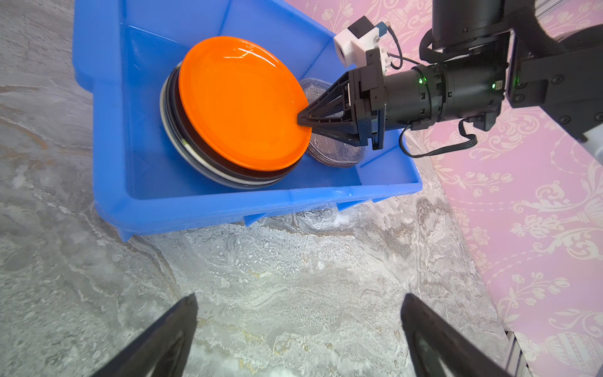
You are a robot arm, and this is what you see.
In the comparison of the orange plate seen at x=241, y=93 and the blue plastic bin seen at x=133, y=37, the gripper's nearest is the orange plate.
